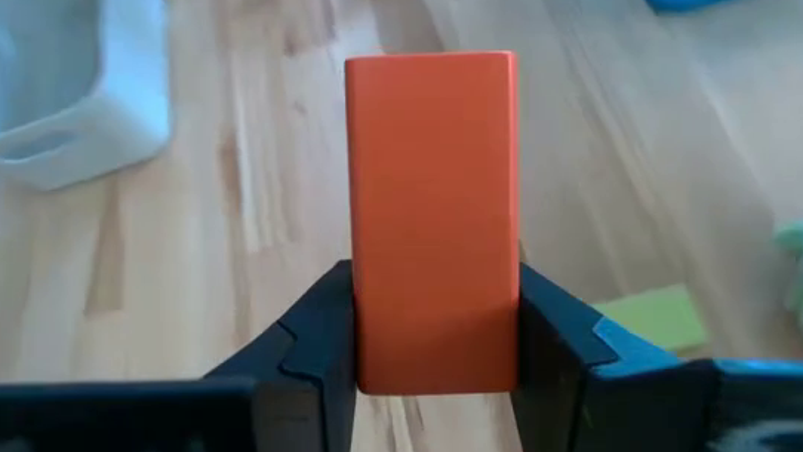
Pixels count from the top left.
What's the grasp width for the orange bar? 2.9 centimeters
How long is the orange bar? 6.1 centimeters
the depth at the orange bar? 8.3 centimeters
